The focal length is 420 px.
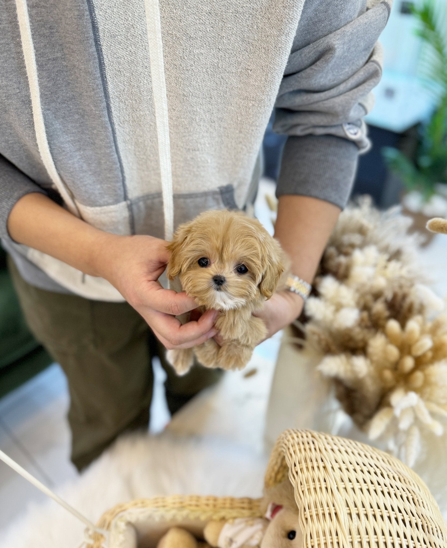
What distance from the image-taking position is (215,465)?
0.93m

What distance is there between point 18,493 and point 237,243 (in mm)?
1141

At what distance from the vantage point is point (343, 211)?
31.4 inches

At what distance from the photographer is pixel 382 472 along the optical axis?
0.51m

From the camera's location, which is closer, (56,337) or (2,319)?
(56,337)

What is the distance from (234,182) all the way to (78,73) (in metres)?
0.26

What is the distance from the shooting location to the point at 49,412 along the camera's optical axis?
1.43m

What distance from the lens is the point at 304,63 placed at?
1.91ft

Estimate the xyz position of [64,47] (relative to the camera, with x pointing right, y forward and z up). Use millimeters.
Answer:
(-195, 518, 277)

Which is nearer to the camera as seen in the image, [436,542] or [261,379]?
[436,542]

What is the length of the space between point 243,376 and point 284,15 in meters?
0.81

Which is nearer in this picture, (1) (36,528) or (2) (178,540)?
(2) (178,540)

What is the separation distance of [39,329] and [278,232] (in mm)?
556

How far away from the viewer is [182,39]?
1.70ft

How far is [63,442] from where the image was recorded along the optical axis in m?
1.34

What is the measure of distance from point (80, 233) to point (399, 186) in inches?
76.3

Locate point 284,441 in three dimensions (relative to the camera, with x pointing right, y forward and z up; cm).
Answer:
(8, 56, -22)

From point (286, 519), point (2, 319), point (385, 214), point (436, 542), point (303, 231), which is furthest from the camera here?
point (2, 319)

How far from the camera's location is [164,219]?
2.07 feet

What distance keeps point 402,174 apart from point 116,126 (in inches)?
66.9

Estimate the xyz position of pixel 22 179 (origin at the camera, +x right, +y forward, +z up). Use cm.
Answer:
(-30, 64, 14)

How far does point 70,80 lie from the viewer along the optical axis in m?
0.54

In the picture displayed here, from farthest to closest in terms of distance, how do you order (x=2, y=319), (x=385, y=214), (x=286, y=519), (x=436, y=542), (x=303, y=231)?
(x=2, y=319) > (x=385, y=214) > (x=303, y=231) > (x=286, y=519) > (x=436, y=542)
